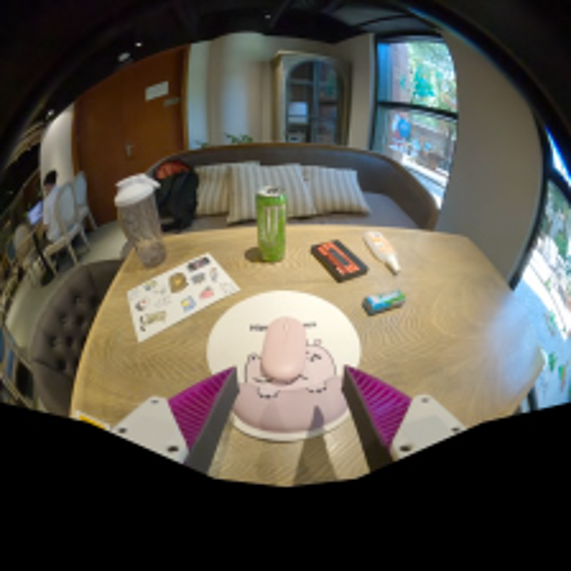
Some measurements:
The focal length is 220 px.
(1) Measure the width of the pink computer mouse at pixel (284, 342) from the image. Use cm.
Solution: approx. 5.8 centimeters
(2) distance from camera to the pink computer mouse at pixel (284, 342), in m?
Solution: approx. 0.319 meters
